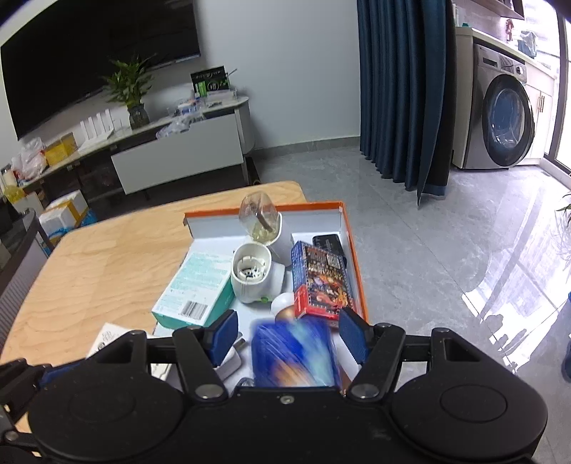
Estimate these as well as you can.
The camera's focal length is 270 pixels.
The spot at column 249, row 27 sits 106.9 cm from the camera.
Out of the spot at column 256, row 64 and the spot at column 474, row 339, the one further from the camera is the spot at column 256, row 64.
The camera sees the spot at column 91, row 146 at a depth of 108.2 cm.
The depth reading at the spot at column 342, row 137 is 163.1 cm.
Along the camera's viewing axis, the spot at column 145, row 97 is 120.3 cm out.
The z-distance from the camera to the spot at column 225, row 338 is 10.8 cm.
